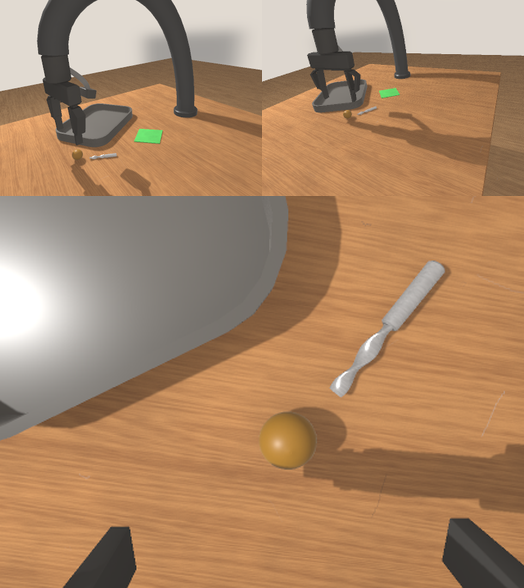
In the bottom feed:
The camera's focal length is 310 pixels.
The ball is located 0.052 m from the end effector's fingertips.
The drill bit sits 0.111 m from the gripper's fingertips.
